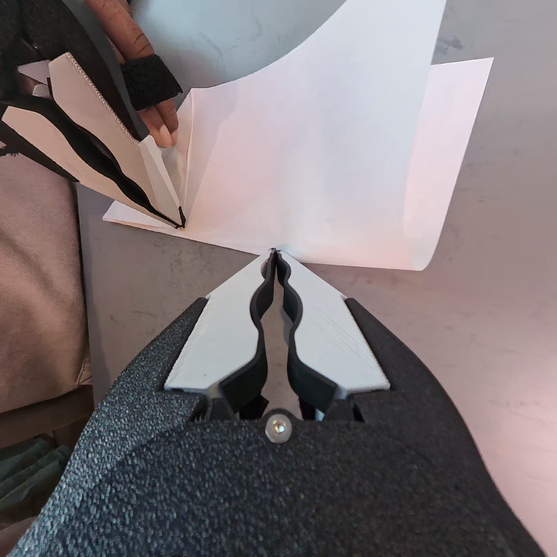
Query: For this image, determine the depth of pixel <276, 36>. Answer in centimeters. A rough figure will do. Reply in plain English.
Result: Looks like 15 cm.
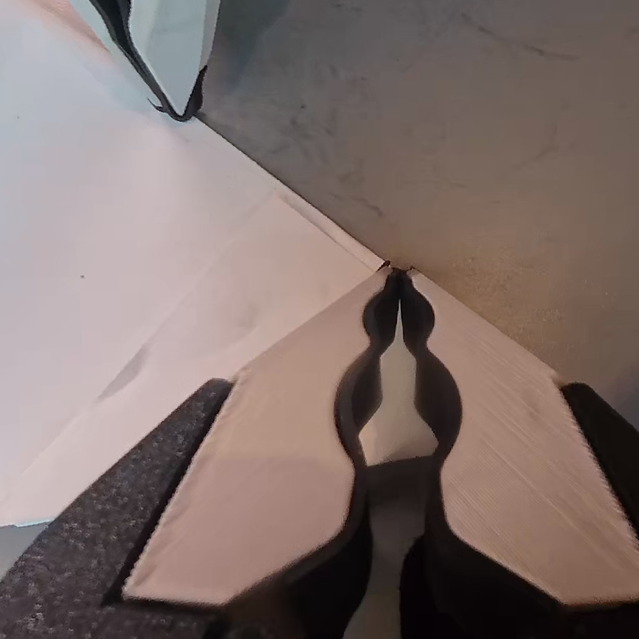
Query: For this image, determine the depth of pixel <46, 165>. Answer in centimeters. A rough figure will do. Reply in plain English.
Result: Looks like 17 cm.
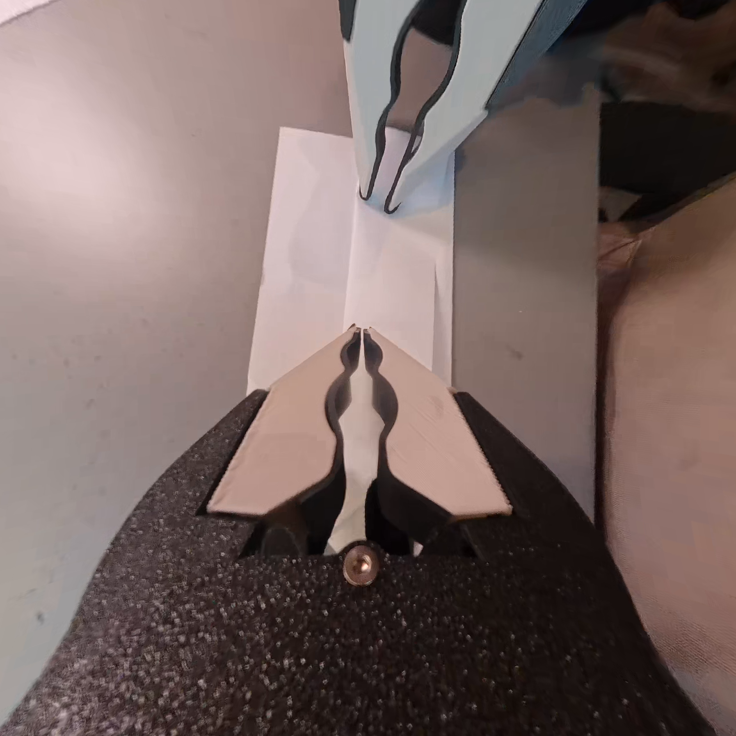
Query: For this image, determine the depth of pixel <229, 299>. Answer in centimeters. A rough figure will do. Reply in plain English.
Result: Looks like 17 cm.
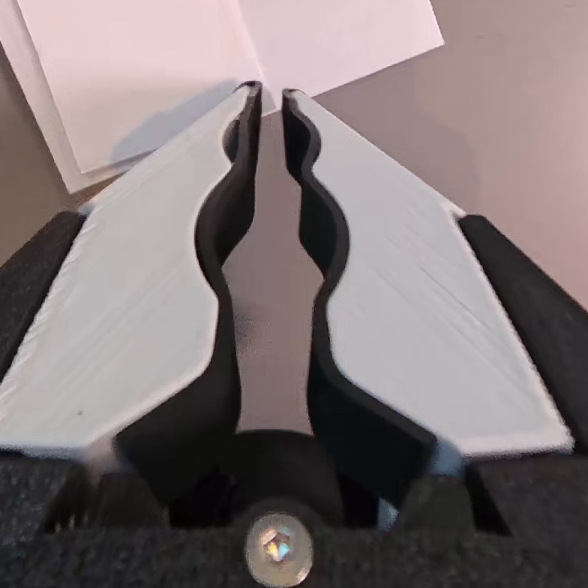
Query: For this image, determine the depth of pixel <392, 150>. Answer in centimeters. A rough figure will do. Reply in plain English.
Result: Looks like 16 cm.
